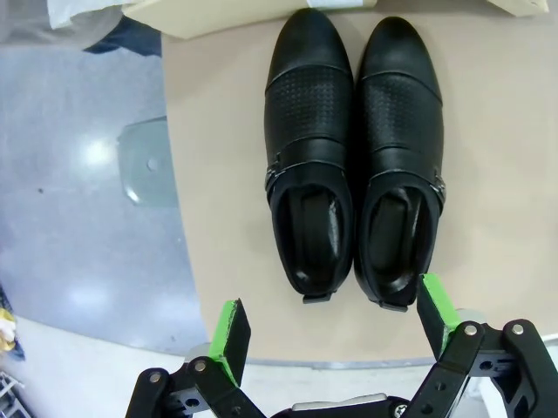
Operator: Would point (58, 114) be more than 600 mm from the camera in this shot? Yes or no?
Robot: yes
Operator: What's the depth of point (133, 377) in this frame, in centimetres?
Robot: 186.3 cm
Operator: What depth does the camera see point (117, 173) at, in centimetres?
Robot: 141.8 cm
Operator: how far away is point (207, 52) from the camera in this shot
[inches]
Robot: 12.4 in
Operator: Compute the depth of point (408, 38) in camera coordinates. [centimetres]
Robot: 25.1 cm
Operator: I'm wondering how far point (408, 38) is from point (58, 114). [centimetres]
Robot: 181.7 cm
